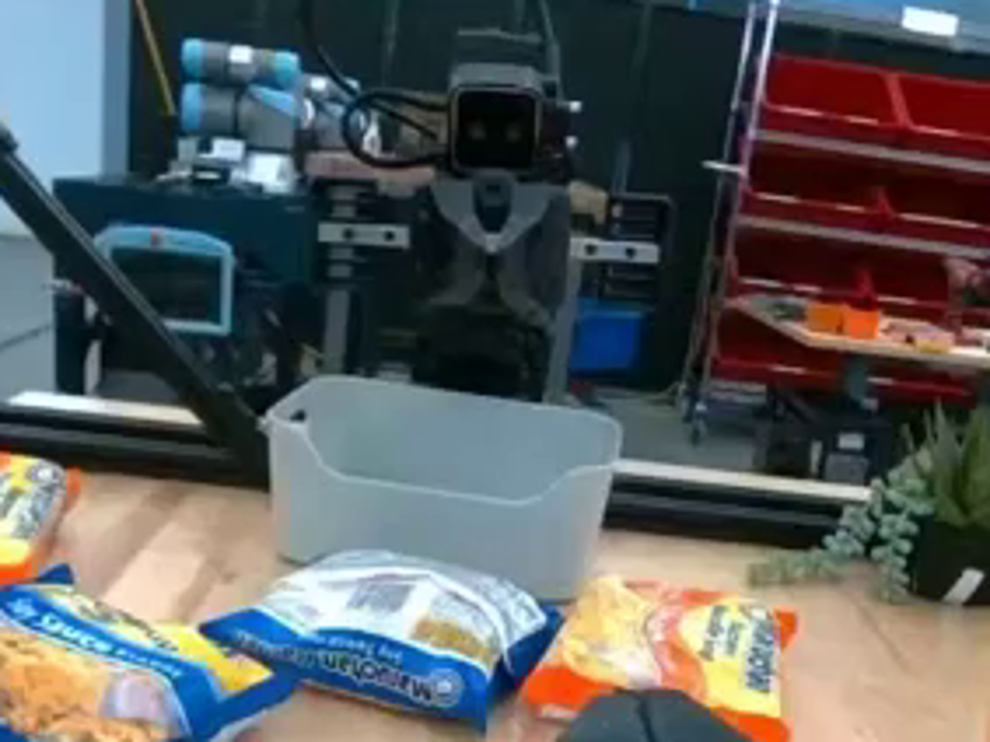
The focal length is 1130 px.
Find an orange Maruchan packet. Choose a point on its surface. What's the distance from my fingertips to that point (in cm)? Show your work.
Where the fingertips would meet: pixel (627, 731), depth ~ 10.9 cm
Orange Maruchan packet: pixel (648, 635), depth ~ 51.5 cm
Forward = object depth - fingertip depth = 51.5 - 10.9 = 40.6 cm
Right of the fingertips ~ 4.9 cm
Down from the fingertips ~ 2.5 cm
Straight-line distance = sqrt(forward**2 + right**2 + down**2) = sqrt(40.6**2 + 4.9**2 + 2.5**2) = 41.0 cm
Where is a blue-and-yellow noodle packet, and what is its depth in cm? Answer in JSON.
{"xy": [82, 698], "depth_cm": 38.5}
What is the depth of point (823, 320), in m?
3.196
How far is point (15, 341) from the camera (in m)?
3.555
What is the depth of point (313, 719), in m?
0.472
